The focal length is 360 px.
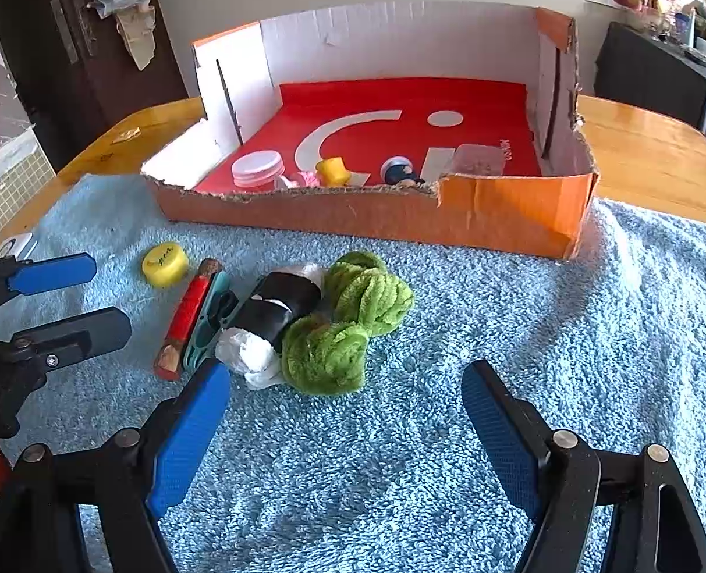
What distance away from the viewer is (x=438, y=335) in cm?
15.3

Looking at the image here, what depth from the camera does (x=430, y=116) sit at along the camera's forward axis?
0.296 m

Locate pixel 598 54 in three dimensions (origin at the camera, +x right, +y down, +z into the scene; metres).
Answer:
(0.864, -0.786, 0.832)

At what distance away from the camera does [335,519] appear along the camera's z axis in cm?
10.8

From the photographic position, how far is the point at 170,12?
1109mm

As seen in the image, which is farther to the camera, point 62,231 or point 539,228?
point 62,231

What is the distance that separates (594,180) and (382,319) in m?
0.114

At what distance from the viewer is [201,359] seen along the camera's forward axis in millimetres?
149

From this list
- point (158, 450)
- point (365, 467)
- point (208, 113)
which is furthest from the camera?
point (208, 113)

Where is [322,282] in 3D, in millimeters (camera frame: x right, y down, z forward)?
(-14, -2, 161)

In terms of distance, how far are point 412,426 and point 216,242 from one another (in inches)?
6.52

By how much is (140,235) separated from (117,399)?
0.137 metres

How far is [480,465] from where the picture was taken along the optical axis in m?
0.114

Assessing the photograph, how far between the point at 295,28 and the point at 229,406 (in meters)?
0.341

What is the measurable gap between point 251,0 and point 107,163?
115.2 centimetres

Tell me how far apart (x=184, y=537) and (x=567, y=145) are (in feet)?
0.912

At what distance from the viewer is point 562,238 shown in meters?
0.155

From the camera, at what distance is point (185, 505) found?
4.51 inches

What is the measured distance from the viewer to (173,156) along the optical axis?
236 mm

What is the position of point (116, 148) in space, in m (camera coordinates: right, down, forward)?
(-0.361, -0.208, 0.431)

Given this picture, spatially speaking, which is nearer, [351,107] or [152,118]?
[351,107]

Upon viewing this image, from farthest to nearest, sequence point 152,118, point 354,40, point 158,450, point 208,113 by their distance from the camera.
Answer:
point 152,118 > point 354,40 > point 208,113 > point 158,450
